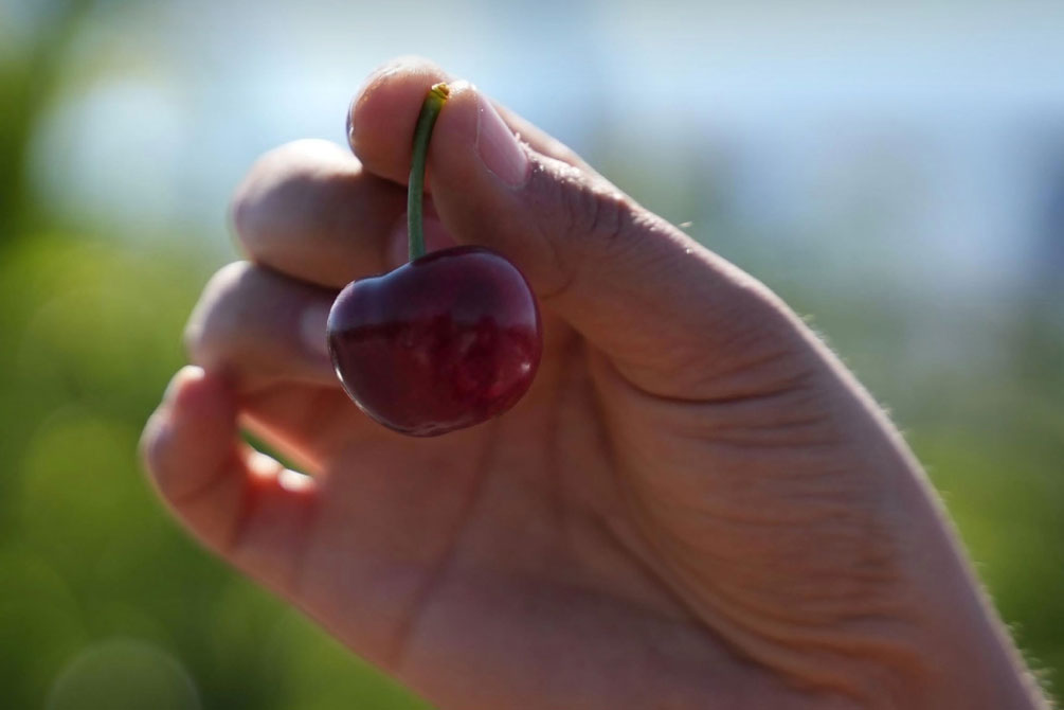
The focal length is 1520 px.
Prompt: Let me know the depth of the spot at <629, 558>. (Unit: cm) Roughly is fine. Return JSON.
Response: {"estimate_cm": 23}

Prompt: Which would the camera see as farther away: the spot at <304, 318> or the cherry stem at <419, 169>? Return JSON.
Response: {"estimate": "spot at <304, 318>"}

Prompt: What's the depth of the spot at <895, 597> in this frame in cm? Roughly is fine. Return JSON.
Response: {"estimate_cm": 21}

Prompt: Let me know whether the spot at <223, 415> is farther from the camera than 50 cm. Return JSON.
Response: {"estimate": false}

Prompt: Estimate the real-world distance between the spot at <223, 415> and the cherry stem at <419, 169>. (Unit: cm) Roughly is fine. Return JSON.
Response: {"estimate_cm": 7}

